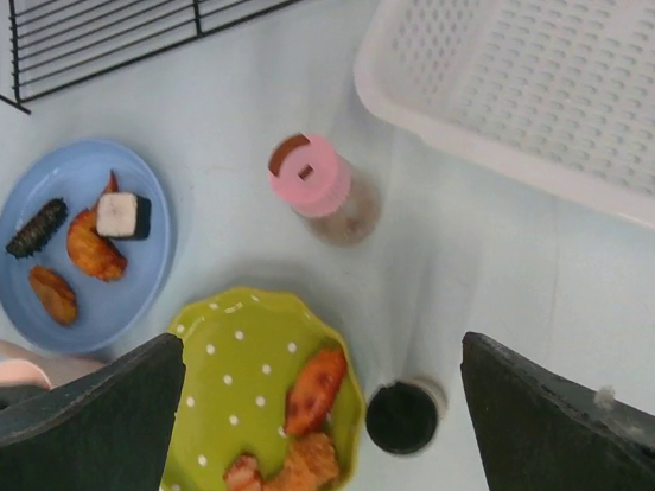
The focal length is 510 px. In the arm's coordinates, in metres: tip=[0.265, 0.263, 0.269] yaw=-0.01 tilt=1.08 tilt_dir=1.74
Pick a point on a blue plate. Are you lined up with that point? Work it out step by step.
Blue plate: pixel (69, 174)
Going straight down, the gripper lands at: (432, 362)
Gap right in the picture ~ -0.339 m
Gap up in the picture ~ 0.183 m
Picture right, in the arm's axes = (cos(yaw), sin(yaw)) = (cos(-0.01), sin(-0.01)) = (1.000, -0.010)
Picture up, in the arm's axes = (-sin(yaw), cos(yaw)) = (0.010, 1.000)
Move = gap right * picture right + gap up * picture up = -0.339 * (1.000, -0.010) + 0.183 * (0.010, 1.000) = (-0.337, 0.186) m
Goal = tip + move = (0.265, 0.263) + (-0.337, 0.186) = (-0.072, 0.449) m
Distance to move = sqrt((-0.337)**2 + 0.186**2) = 0.385 m
Lined up (within 0.02 m)? 0.385 >= 0.02, so no
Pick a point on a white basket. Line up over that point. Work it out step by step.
White basket: pixel (638, 103)
Going straight down, the gripper lands at: (432, 362)
Gap right in the picture ~ 0.154 m
Gap up in the picture ~ 0.182 m
Picture right, in the arm's axes = (cos(yaw), sin(yaw)) = (cos(-0.01), sin(-0.01)) = (1.000, -0.010)
Picture up, in the arm's axes = (-sin(yaw), cos(yaw)) = (0.010, 1.000)
Move = gap right * picture right + gap up * picture up = 0.154 * (1.000, -0.010) + 0.182 * (0.010, 1.000) = (0.156, 0.180) m
Goal = tip + move = (0.265, 0.263) + (0.156, 0.180) = (0.421, 0.443) m
Distance to move = sqrt(0.156**2 + 0.180**2) = 0.238 m
Lined up already (within 0.02 m)? 0.238 >= 0.02, so no
